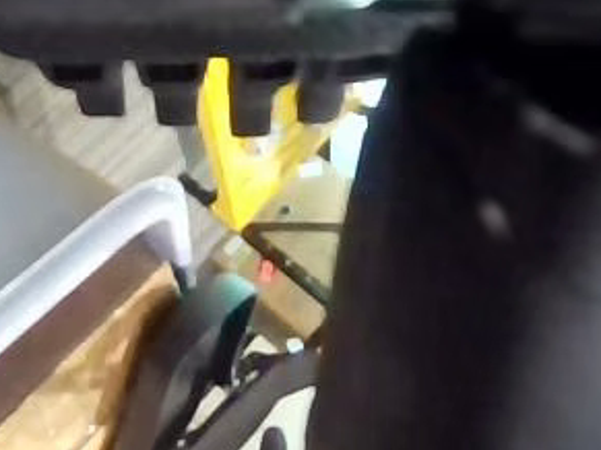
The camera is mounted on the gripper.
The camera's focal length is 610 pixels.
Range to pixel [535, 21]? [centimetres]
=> 5.4 cm
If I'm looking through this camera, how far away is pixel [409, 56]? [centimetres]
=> 6.1 cm
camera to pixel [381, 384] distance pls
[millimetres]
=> 66 mm
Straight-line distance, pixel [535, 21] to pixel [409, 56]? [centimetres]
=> 1.1 cm
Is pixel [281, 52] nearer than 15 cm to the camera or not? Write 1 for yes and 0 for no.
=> 1
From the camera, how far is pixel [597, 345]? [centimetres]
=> 5.4 cm
